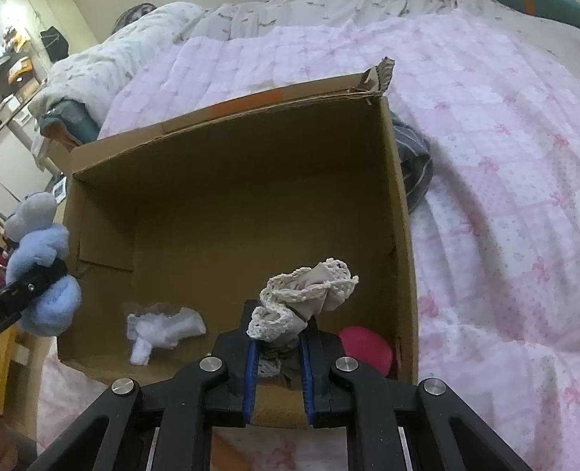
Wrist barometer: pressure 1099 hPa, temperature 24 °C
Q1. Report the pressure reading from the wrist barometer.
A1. The wrist barometer reads a pressure of 1099 hPa.

Q2. What's the distance to the point at pixel (x=368, y=346) from the camera position?
A2. Around 18.0 centimeters.

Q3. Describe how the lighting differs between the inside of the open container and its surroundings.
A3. Darker inside, brighter outside

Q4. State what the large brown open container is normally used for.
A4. Storing or shipping items

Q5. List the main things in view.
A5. Cardboard box, patterned bedspread, black gripper, crumpled cream item, rounded pink object, white item, fluffy blue-grey object

